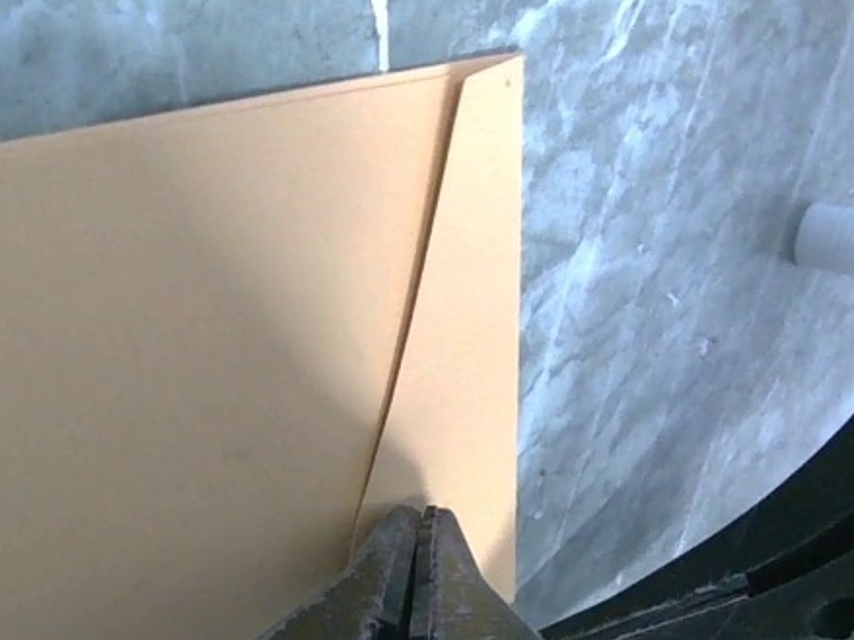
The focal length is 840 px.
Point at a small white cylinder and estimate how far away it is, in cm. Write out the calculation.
Pixel: (837, 236)
Opposite edges: (830, 272), (843, 207)
Size in pixels = √((843 − 830)² + (272 − 207)²) = 66 px
Physical size ≈ 1.9 cm
Depth = focal length × physical size ÷ size in pixels = 840 × 1.9 ÷ 66 = 24.2 cm
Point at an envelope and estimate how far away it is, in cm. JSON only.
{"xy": [100, 320], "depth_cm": 9.8}
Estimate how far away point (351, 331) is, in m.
0.129
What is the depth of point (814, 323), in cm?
29.5
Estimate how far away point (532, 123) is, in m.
0.146
